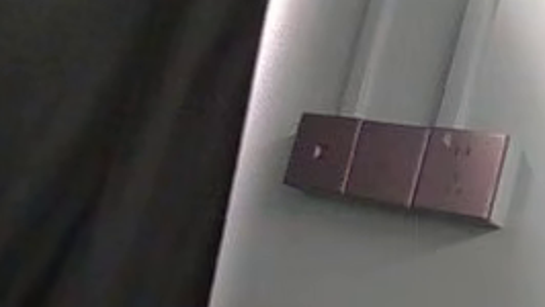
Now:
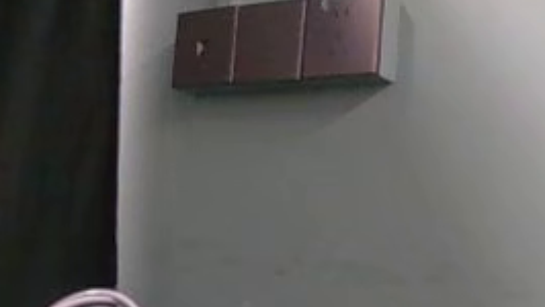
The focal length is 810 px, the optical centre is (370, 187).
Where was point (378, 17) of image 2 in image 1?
[498, 164]
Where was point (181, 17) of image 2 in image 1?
[305, 116]
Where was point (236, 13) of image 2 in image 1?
[359, 126]
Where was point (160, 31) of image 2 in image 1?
[284, 122]
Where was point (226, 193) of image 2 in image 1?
[317, 295]
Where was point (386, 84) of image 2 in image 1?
[494, 229]
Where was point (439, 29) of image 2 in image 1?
out of view
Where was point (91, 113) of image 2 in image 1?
[203, 194]
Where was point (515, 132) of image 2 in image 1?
out of view
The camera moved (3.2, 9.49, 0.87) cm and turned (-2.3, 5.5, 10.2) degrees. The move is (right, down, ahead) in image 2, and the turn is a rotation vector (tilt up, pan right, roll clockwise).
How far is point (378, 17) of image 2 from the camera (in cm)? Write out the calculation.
In image 1: (498, 164)
Lens distortion: small
Without the rotation = (498, 164) rotated by (2.3, -5.5, -10.2) degrees = (411, 117)
Shift in y = 117 - 17 = 100 px
Pixels from centre = 117 - 187 = -70 px
Depth = (focal length · move down - pixels from centre · move ahead) / shift = (810 · 9.49 - (-70) · 0.87) / 100 = (7686.9 - (-60.9)) / 100 = 7747.8 / 100 = 77.5 cm
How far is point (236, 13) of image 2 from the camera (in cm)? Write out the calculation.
In image 1: (359, 126)
Lens distortion: small
Without the rotation = (359, 126) rotated by (2.3, -5.5, -10.2) degrees = (267, 103)
Shift in y = 103 - 13 = 90 px
Pixels from centre = 103 - 187 = -84 px
Depth = (focal length · move down - pixels from centre · move ahead) / shift = (810 · 9.49 - (-84) · 0.87) / 90 = (7686.9 - (-73.08)) / 90 = 7759.98 / 90 = 86.2 cm
